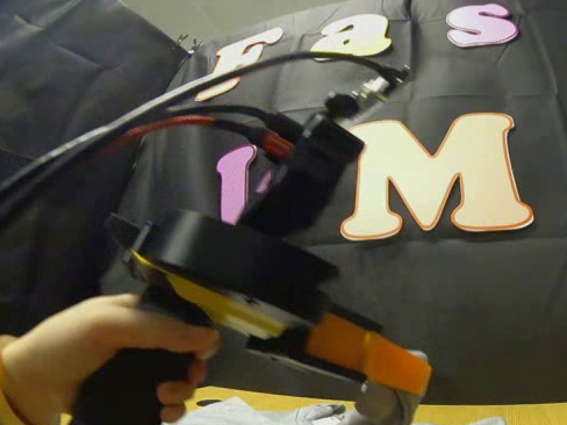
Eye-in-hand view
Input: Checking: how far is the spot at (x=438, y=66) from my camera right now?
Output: Approximately 31.6 in.
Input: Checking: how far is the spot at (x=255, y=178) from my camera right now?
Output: Approximately 36.6 in.
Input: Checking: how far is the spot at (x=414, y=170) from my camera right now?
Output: Approximately 28.1 in.
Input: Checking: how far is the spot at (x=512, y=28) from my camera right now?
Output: Approximately 30.2 in.
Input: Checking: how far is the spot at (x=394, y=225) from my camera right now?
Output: Approximately 27.3 in.
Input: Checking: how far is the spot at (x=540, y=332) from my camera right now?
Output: Approximately 19.2 in.
